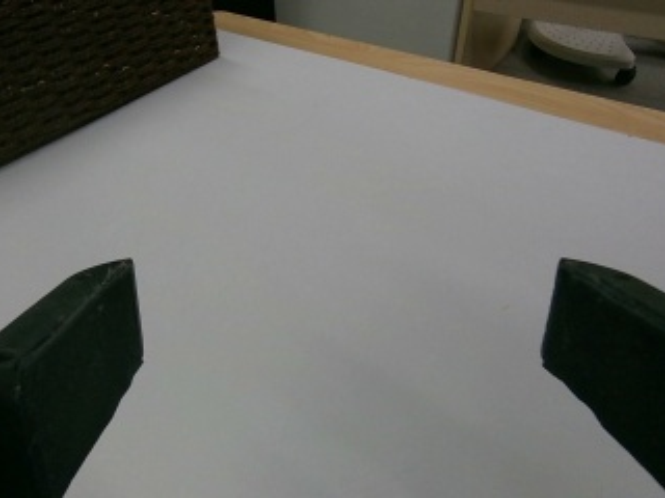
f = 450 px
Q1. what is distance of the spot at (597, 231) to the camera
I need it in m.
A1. roughly 0.302m

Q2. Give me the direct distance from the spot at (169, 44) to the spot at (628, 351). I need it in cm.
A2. roughly 49.2cm

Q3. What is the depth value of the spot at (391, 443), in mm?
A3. roughly 210mm

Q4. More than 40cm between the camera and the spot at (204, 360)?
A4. no

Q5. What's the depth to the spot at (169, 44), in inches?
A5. roughly 17.9in

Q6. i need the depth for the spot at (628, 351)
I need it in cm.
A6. roughly 7.9cm

